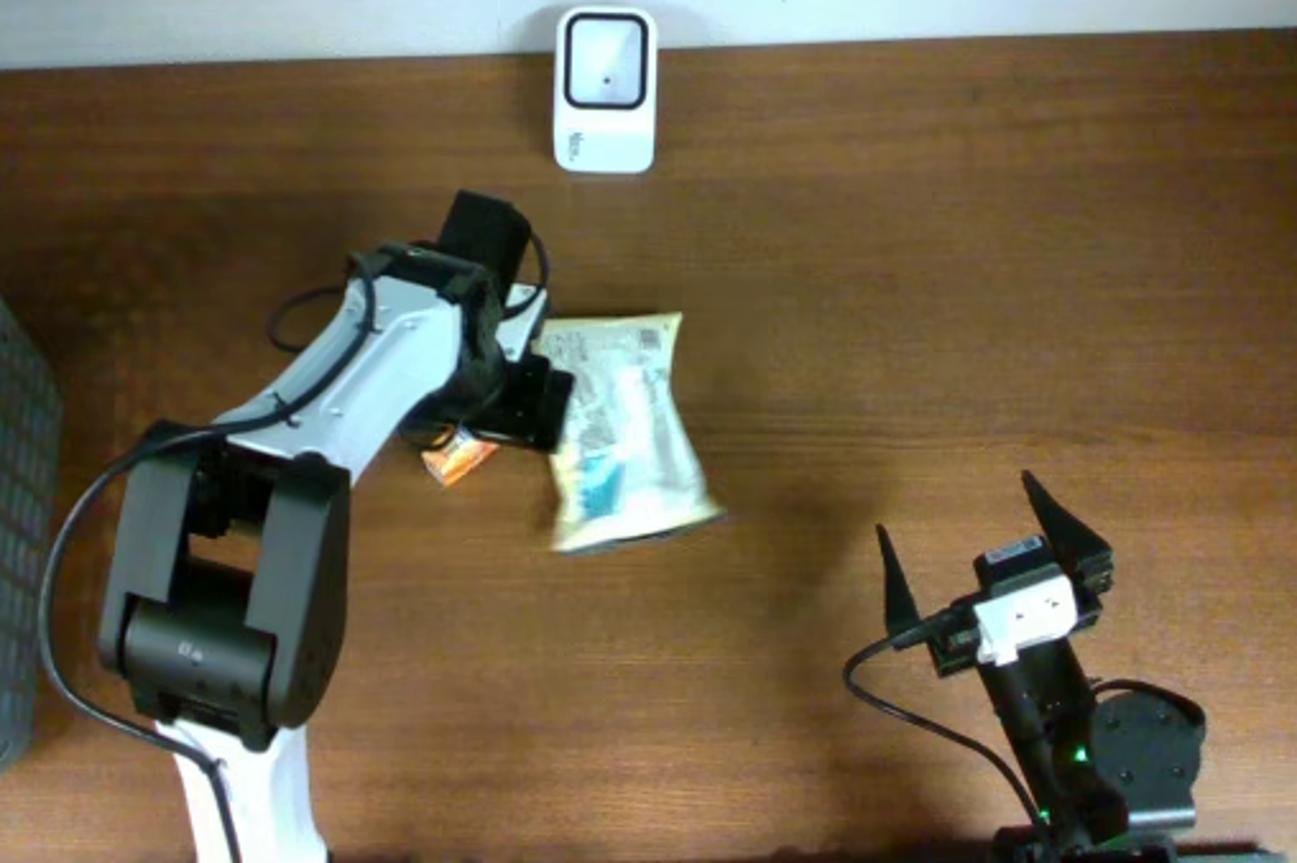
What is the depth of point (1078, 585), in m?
0.734
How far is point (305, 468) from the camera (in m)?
0.499
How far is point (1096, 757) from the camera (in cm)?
59.5
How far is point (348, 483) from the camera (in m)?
0.507
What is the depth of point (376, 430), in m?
0.595
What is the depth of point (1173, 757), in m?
0.592
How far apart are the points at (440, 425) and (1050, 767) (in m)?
0.457
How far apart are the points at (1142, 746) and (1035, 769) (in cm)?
9.3
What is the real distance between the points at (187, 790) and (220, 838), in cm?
3.9
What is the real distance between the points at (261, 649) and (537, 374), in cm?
38.4
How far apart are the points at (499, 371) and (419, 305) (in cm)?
17.3
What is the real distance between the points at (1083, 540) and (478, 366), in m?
0.392
